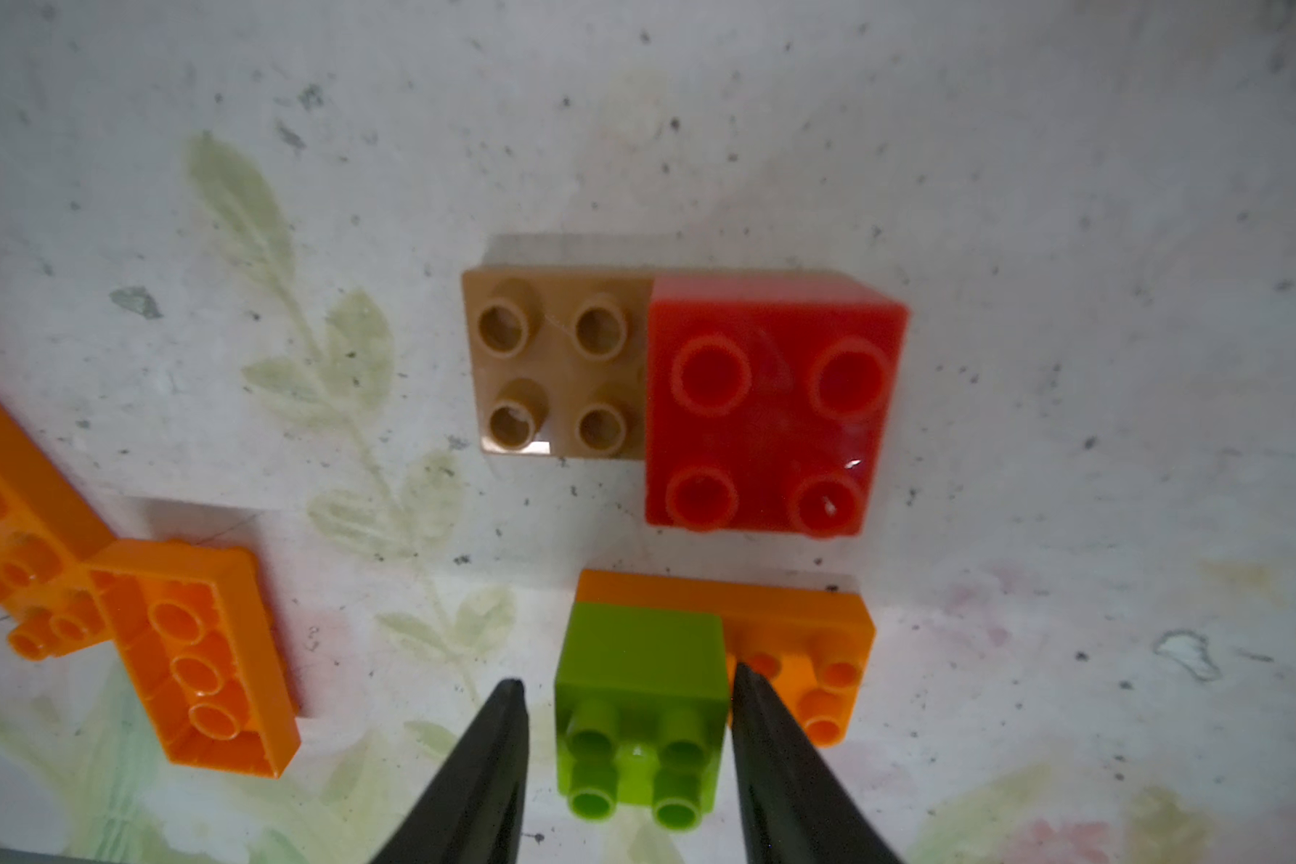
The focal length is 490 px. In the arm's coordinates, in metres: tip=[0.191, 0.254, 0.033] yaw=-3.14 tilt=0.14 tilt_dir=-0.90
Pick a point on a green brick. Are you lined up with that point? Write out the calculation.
Green brick: pixel (644, 676)
Going straight down, the gripper lands at: (628, 704)
Gap right in the image ~ 0.003 m
Gap up in the image ~ 0.009 m
Image right, in the arm's axes = (cos(yaw), sin(yaw)) = (cos(-3.14), sin(-3.14)) = (-1.000, -0.002)
Image up, in the arm's axes = (-sin(yaw), cos(yaw)) = (0.002, -1.000)
Move = gap right * image right + gap up * image up = 0.003 * (-1.000, -0.002) + 0.009 * (0.002, -1.000) = (-0.003, -0.009) m
New position = tip + move = (0.191, 0.254) + (-0.003, -0.009) = (0.188, 0.245) m
Length of the move = sqrt((-0.003)**2 + (-0.009)**2) = 0.009 m
Lined up (within 0.02 m)? 0.009 < 0.02, so yes
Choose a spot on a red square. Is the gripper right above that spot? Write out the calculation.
Red square: pixel (770, 352)
Going straight down, the gripper lands at: (628, 704)
Gap right in the image ~ 0.017 m
Gap up in the image ~ 0.068 m
Image right, in the arm's axes = (cos(yaw), sin(yaw)) = (cos(-3.14), sin(-3.14)) = (-1.000, -0.002)
Image up, in the arm's axes = (-sin(yaw), cos(yaw)) = (0.002, -1.000)
Move = gap right * image right + gap up * image up = 0.017 * (-1.000, -0.002) + 0.068 * (0.002, -1.000) = (-0.017, -0.068) m
New position = tip + move = (0.191, 0.254) + (-0.017, -0.068) = (0.174, 0.186) m
Length of the move = sqrt((-0.017)**2 + (-0.068)**2) = 0.070 m
Lined up (within 0.02 m)? 0.070 >= 0.02, so no
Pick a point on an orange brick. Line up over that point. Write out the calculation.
Orange brick: pixel (179, 594)
Going straight down, the gripper lands at: (628, 704)
Gap right in the image ~ -0.104 m
Gap up in the image ~ 0.008 m
Image right, in the arm's axes = (cos(yaw), sin(yaw)) = (cos(-3.14), sin(-3.14)) = (-1.000, -0.002)
Image up, in the arm's axes = (-sin(yaw), cos(yaw)) = (0.002, -1.000)
Move = gap right * image right + gap up * image up = -0.104 * (-1.000, -0.002) + 0.008 * (0.002, -1.000) = (0.104, -0.008) m
New position = tip + move = (0.191, 0.254) + (0.104, -0.008) = (0.295, 0.246) m
Length of the move = sqrt(0.104**2 + (-0.008)**2) = 0.104 m
Lined up to begin with (within 0.02 m)? 0.104 >= 0.02, so no
